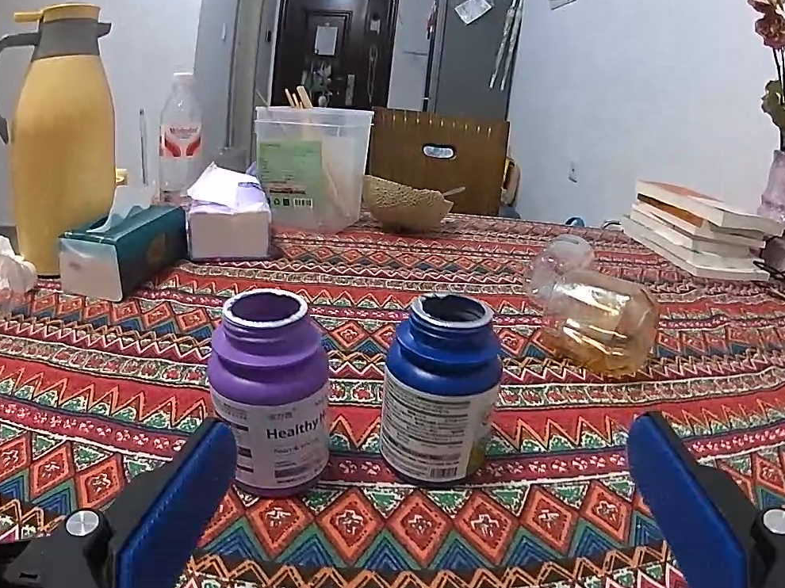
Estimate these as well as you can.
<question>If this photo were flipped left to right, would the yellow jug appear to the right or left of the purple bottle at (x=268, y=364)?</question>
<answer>Right</answer>
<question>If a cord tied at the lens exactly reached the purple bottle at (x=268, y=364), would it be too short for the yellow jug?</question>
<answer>Yes</answer>
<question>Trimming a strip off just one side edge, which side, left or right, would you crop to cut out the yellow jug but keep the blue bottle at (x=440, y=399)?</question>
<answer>Left</answer>
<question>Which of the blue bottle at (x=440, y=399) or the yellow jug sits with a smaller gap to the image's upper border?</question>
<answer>The yellow jug</answer>
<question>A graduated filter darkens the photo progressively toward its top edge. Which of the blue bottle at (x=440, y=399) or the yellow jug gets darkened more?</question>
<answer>The yellow jug</answer>
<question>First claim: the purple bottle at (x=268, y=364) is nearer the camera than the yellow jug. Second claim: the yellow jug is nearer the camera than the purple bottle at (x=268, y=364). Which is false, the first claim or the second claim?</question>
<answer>The second claim</answer>
